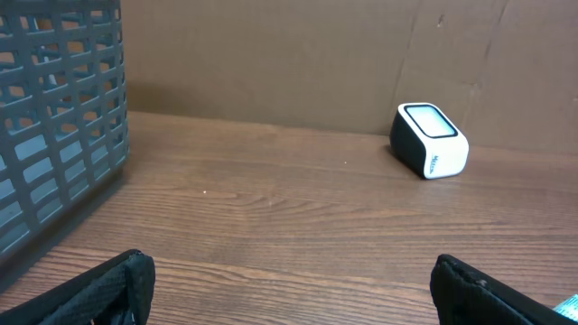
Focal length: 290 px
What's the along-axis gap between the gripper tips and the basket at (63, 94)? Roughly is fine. Projected onto the approach axis, the distance from the fingertips to the basket at (63, 94) comes to 19 centimeters.
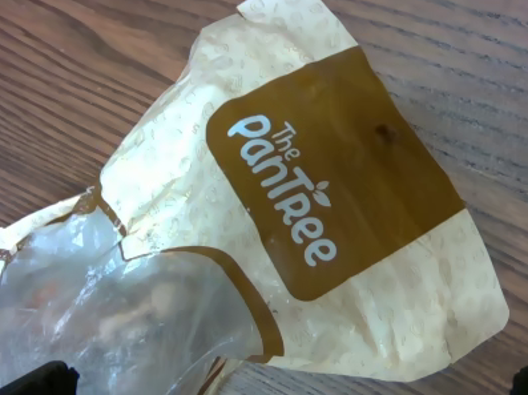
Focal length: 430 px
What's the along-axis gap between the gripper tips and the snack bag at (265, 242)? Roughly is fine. Projected onto the approach axis, the distance from the fingertips to the snack bag at (265, 242) comes to 4 centimeters.
